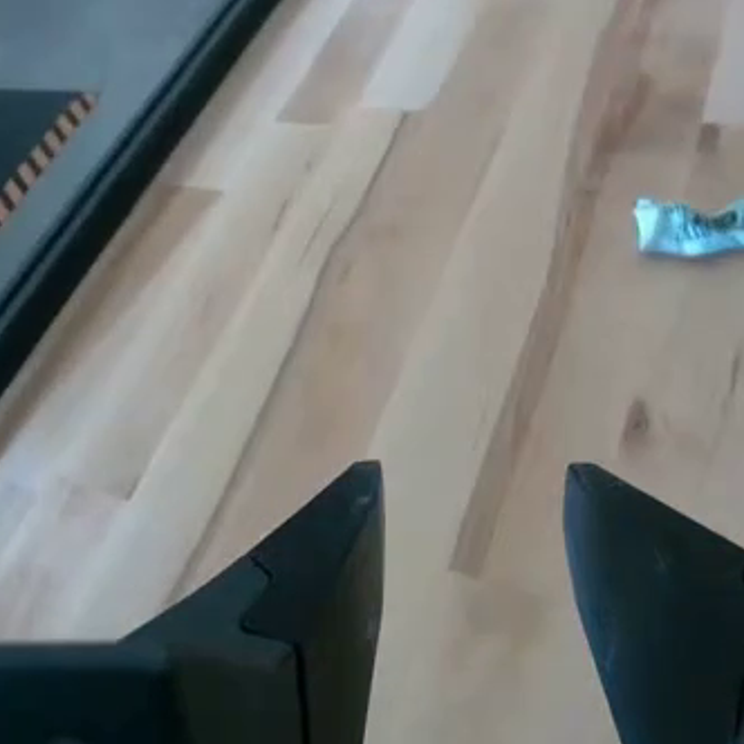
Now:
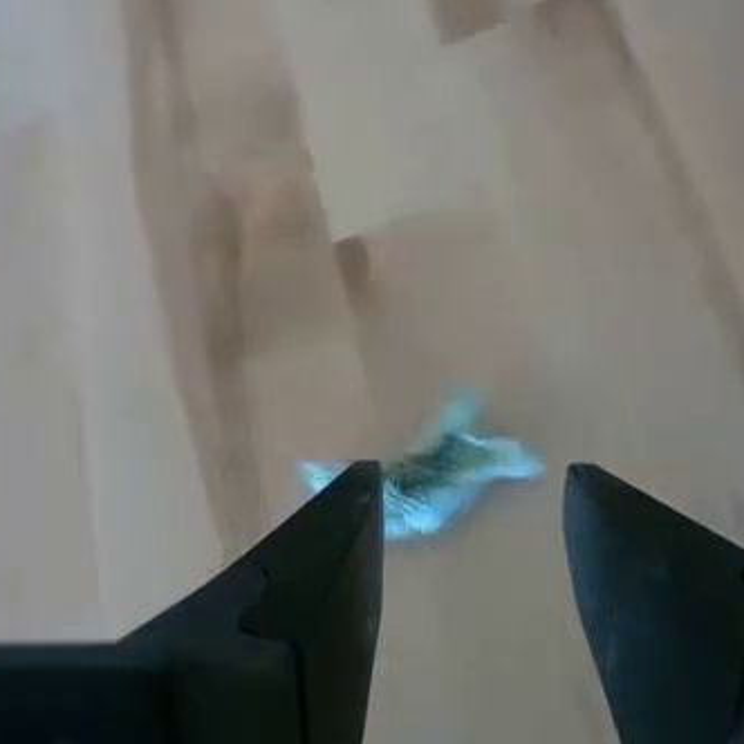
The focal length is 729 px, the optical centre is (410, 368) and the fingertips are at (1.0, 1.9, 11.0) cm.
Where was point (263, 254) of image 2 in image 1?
[655, 112]
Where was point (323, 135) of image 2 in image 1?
[727, 69]
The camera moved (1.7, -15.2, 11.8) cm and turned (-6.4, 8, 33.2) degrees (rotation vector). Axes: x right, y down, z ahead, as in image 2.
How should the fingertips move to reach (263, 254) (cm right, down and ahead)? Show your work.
Same point in image 1: (655, 112)
Lens distortion: small
Without the rotation = (655, 112) rotated by (6.4, -8, -33.2) degrees = (355, -41)
Shift in y = -41 - 254 = -295 px
Pixels from centre = -41 - 368 = -409 px
Depth = (focal length × move down - pixels from centre × move ahead) / shift = (729 × (-15.2) - (-409) × 11.8) / (-295) = (-11080.8 - (-4826.2)) / (-295) = -6254.6 / (-295) = 21.2 cm
Right of the camera = (x - centre x) × depth / focal length = (263 - 410) × 21.2 / 729 = -4.3 cm
Down from the camera = (y - centre y) × depth / focal length = (254 - 368) × 21.2 / 729 = -3.3 cm
From the fingertips = (right, down, depth) - fingertips = (-4.3, -3.3, 21.2) - (1.0, 1.9, 11.0) = (-5.3, -5.2, 10.2) cm
Between the fingers? no
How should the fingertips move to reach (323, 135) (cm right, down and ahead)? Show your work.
Same point in image 1: (727, 69)
Lens distortion: small
Without the rotation = (727, 69) rotated by (6.4, -8, -33.2) degrees = (393, -119)
Shift in y = -119 - 135 = -254 px
Pixels from centre = -119 - 368 = -487 px
Depth = (focal length × move down - pixels from centre × move ahead) / shift = (729 × (-15.2) - (-487) × 11.8) / (-254) = (-11080.8 - (-5746.6)) / (-254) = -5334.2 / (-254) = 21.0 cm
Right of the camera = (x - centre x) × depth / focal length = (323 - 410) × 21.0 / 729 = -2.5 cm
Down from the camera = (y - centre y) × depth / focal length = (135 - 368) × 21.0 / 729 = -6.7 cm
From the fingertips = (right, down, depth) - fingertips = (-2.5, -6.7, 21.0) - (1.0, 1.9, 11.0) = (-3.5, -8.6, 10.0) cm
Between the fingers? no
